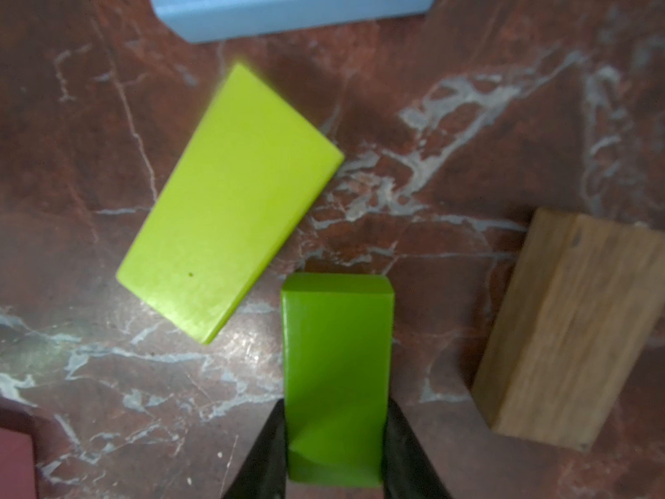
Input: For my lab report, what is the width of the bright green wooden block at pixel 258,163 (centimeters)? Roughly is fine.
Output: I'd estimate 3cm.
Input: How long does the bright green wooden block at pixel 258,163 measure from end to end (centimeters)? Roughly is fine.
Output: About 6cm.
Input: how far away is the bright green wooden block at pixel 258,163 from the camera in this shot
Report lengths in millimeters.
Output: Looks like 65mm.
